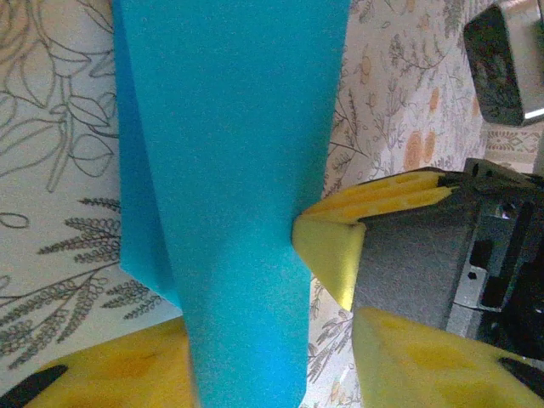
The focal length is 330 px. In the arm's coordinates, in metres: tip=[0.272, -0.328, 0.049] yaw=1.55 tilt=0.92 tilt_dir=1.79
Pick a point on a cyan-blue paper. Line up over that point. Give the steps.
Cyan-blue paper: at (227, 82)
Going straight down, the gripper lands at: (215, 295)
Error right in the image ≈ 0.010 m
Error up in the image ≈ 0.067 m
Image right, in the arm's axes = (cos(yaw), sin(yaw)) = (cos(1.55), sin(1.55)) = (0.021, 1.000)
Image up, in the arm's axes = (-sin(yaw), cos(yaw)) = (-1.000, 0.021)
Move = error right * image right + error up * image up = 0.010 * (0.021, 1.000) + 0.067 * (-1.000, 0.021) = (-0.067, 0.011) m
Goal = tip + move = (0.272, -0.328) + (-0.067, 0.011) = (0.205, -0.317) m
Distance to move = sqrt((-0.067)^2 + 0.011^2) = 0.068 m
Lined up before moving (within 0.02 m)? 0.068 >= 0.02, so no
